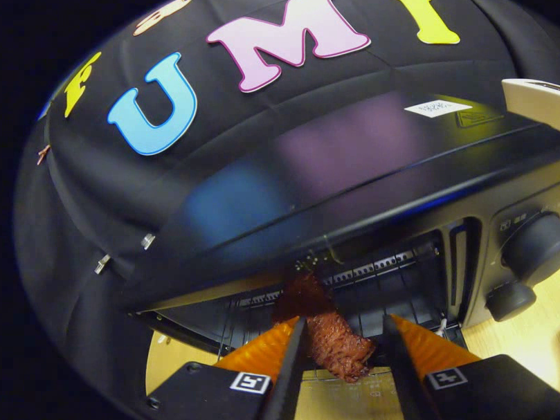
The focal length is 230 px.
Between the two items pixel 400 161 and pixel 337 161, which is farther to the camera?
pixel 337 161

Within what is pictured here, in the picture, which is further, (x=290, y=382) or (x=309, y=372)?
(x=309, y=372)

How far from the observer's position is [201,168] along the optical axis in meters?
0.630

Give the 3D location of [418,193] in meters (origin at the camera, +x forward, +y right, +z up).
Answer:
(0.059, 0.041, 0.007)

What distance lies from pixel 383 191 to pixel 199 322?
0.750 ft

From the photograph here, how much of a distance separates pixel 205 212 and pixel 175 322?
128mm

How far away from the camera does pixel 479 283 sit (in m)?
0.075

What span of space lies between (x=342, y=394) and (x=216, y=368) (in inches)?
6.35

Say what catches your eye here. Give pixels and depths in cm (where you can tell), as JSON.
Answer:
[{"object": "black toaster oven", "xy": [376, 171], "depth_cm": 8.1}, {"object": "cream-coloured appliance", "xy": [559, 119]}]

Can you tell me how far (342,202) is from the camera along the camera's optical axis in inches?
3.05

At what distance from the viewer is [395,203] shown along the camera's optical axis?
0.202 feet

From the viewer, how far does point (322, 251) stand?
0.223ft

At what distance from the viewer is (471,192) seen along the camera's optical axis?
0.159 ft

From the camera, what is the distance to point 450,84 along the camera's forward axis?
0.393m

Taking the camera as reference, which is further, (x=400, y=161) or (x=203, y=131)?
(x=203, y=131)

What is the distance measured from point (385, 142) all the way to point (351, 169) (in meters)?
0.027

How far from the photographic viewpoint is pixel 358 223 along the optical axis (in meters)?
0.064

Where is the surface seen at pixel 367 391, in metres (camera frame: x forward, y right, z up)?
(0.127, 0.063, -0.188)
